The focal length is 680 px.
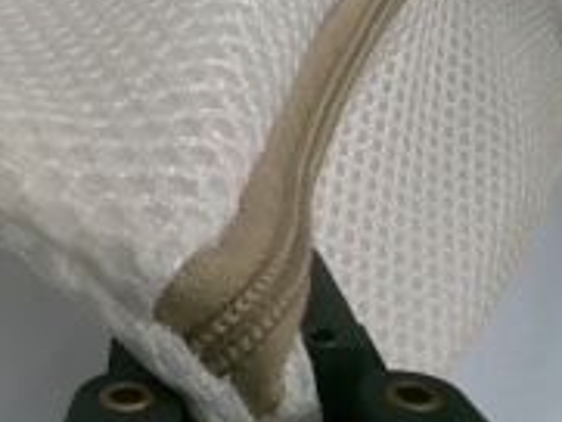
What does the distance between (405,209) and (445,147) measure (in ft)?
0.064

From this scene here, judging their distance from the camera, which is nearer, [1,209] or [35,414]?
[1,209]

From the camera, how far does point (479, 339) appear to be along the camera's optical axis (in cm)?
17.2

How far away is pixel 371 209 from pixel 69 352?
6.3 centimetres

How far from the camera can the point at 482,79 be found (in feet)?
0.567

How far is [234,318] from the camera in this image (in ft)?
0.228

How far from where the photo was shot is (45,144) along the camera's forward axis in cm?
7.2

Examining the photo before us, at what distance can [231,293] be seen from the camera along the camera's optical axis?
70mm

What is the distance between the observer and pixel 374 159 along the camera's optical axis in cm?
13.7

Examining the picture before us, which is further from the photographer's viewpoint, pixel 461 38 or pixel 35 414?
pixel 461 38

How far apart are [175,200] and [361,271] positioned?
0.061 m

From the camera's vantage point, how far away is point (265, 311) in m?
0.072

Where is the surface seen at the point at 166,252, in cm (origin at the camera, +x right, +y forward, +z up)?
(-1.2, 6.8, -0.4)

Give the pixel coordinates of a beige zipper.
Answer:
(312, 125)

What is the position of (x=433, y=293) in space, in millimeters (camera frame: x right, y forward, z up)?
(30, 142, -17)

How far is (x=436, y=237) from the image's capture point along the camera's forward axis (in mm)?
149

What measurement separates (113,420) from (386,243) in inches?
3.12

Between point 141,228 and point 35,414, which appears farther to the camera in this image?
point 35,414
